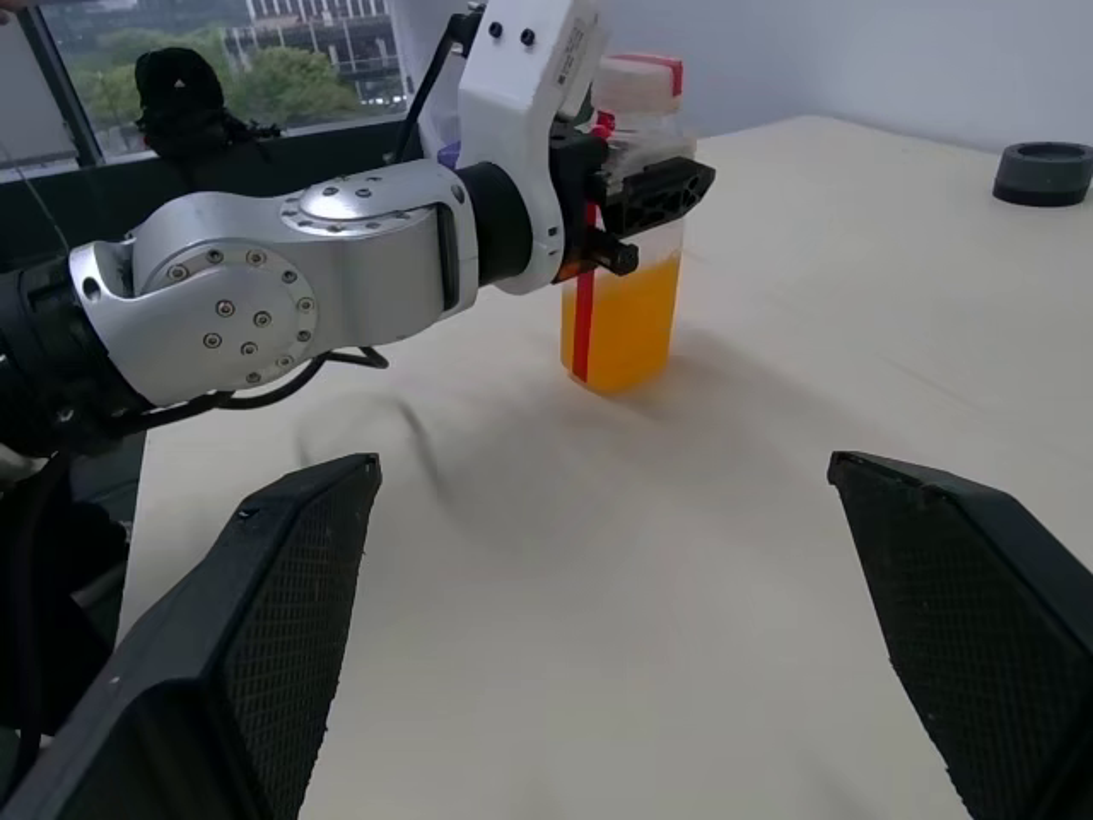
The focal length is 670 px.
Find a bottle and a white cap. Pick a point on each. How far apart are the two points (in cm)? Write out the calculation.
Bottle: at (617, 316), depth ≈ 34.7 cm
White cap: at (636, 84), depth ≈ 28.9 cm
Difference across the image ≈ 9.4 cm
Depth difference = 34.7 - 28.9 = 5.8 cm
Total distance = √(difference across the image² + depth difference²) = √(9.4² + 5.8²) = 11.0 cm
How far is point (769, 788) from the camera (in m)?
0.185
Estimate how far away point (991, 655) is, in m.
0.067
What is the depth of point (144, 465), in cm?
35.2
